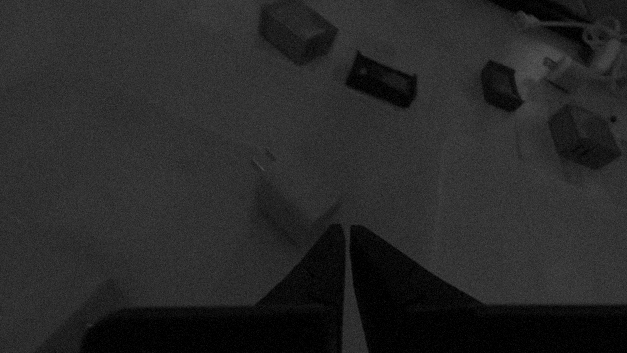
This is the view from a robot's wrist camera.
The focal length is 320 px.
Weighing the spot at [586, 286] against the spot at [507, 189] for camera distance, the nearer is the spot at [507, 189].
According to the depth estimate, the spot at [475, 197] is 19.0cm from the camera.
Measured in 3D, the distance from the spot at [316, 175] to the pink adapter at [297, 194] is 1.6cm.
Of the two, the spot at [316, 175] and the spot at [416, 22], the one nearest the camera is the spot at [316, 175].
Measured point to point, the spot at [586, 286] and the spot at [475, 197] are 11.6cm apart.
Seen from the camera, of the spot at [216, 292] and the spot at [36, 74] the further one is the spot at [36, 74].
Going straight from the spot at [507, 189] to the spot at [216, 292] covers 16.8cm.
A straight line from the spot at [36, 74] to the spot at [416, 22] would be 38.4cm long.
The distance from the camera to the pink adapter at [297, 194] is 16.4cm.
